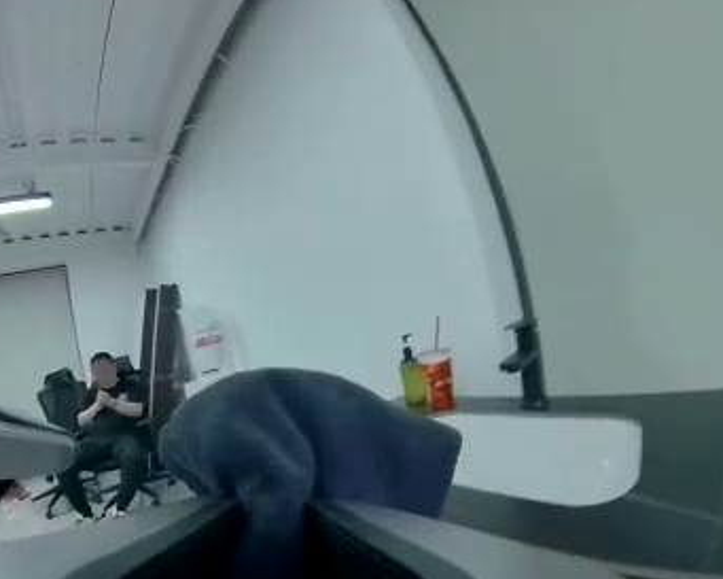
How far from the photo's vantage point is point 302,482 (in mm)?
91

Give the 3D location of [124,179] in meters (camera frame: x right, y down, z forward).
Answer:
(-2.087, -1.112, 2.373)

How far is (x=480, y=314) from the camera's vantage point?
2.819ft

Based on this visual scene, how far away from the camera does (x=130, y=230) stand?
3278mm

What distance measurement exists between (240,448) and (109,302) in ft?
13.03

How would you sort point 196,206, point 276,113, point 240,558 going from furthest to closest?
point 196,206 → point 276,113 → point 240,558

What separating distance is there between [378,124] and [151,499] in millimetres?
2472

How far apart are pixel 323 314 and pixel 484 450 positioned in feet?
2.65

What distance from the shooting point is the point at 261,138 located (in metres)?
1.45

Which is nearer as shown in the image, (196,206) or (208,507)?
(208,507)

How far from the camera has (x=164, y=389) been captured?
2.23 metres

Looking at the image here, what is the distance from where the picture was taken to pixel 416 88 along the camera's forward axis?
2.992 ft

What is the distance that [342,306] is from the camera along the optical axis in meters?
1.20

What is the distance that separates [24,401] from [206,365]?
108.03 inches

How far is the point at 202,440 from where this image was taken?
92 mm

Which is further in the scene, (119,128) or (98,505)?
(119,128)

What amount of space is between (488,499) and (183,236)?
101.90 inches

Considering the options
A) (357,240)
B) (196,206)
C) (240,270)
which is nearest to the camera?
(357,240)

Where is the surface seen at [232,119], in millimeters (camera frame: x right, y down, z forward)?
(-668, -973, 1611)

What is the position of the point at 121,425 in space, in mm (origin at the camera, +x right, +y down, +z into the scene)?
(-1545, 863, 1559)

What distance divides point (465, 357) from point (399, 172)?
1.885 feet

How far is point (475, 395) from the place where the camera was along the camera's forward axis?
2.839 ft

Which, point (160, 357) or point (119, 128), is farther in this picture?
point (160, 357)
